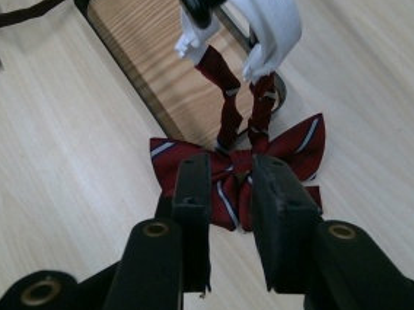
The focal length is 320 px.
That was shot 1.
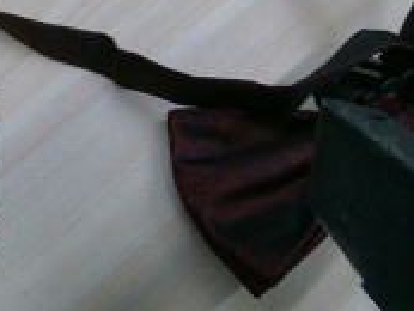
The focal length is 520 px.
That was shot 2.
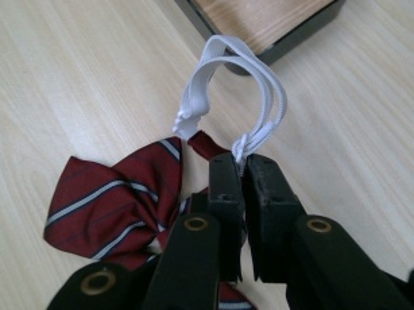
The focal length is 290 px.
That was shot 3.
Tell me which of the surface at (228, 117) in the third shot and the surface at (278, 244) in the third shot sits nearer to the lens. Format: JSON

{"value": "surface at (278, 244) in the third shot"}

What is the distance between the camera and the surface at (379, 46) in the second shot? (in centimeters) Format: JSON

{"value_cm": 14.4}

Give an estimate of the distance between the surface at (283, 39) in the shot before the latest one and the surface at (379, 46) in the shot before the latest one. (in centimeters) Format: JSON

{"value_cm": 4.4}

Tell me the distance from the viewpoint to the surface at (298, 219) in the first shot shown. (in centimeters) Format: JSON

{"value_cm": 7.2}

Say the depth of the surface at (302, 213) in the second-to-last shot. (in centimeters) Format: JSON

{"value_cm": 14.5}

